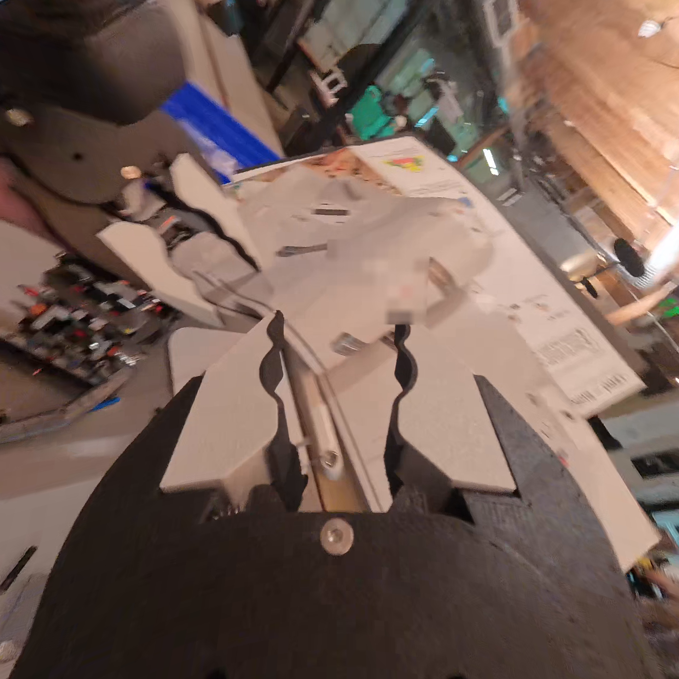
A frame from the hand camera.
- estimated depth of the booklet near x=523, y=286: 31.0 cm.
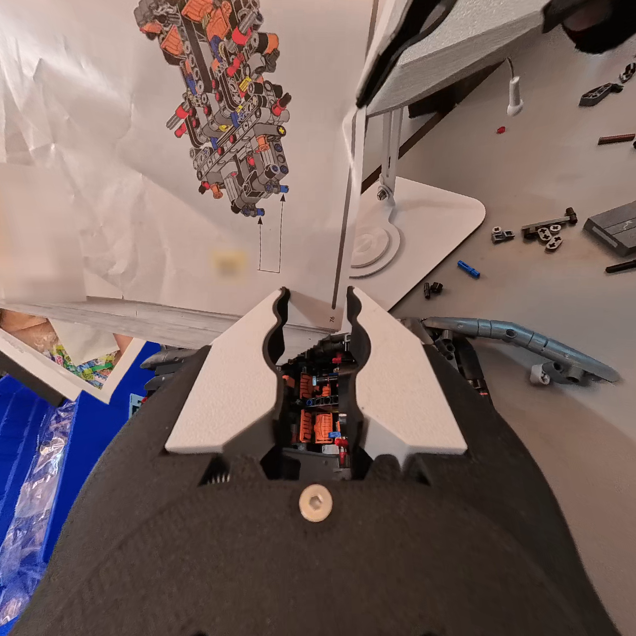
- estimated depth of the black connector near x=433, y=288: 25.6 cm.
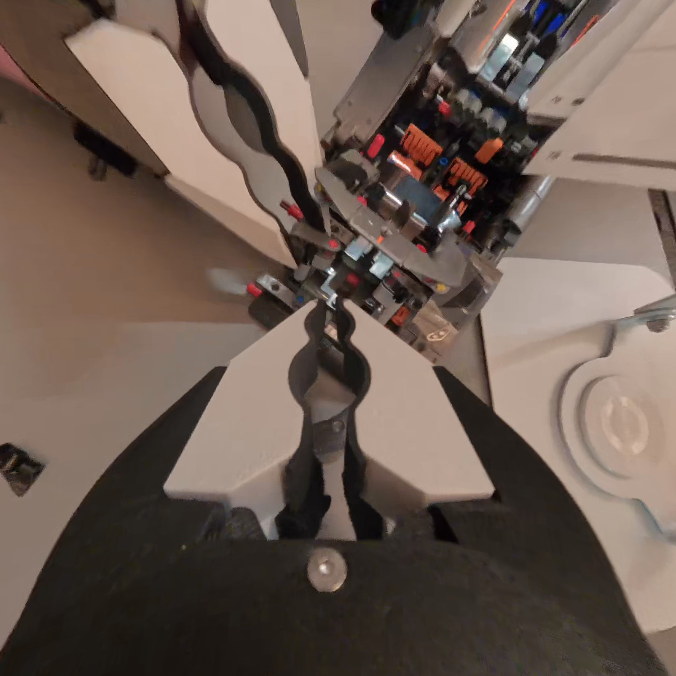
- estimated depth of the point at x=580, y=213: 26.3 cm.
